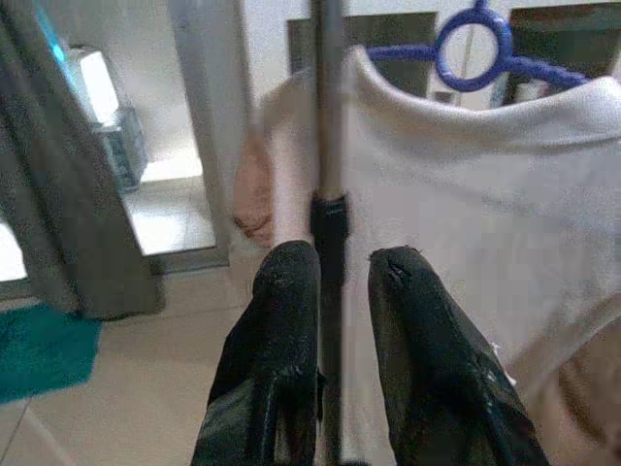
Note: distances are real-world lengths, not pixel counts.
Determine the distance from the point at (4, 405) to the point at (461, 220). Roughly is fine. Answer: 116 cm.
Which is further off, the point at (203, 63) or the point at (593, 213)? Answer: The point at (203, 63).
what's the gap in depth from the point at (414, 221) to the point at (4, 405)
Roughly is fine. Answer: 65 cm.
I'd like the distance from the camera to the point at (40, 193). Roughly is fine. Answer: 91 cm.
What is the true 3D distance from the point at (445, 137) to the point at (593, 213)? Roughly is fine. Answer: 10 cm.
What is the distance between the camera and the point at (461, 220)? Roughly is fine. Answer: 28 cm.
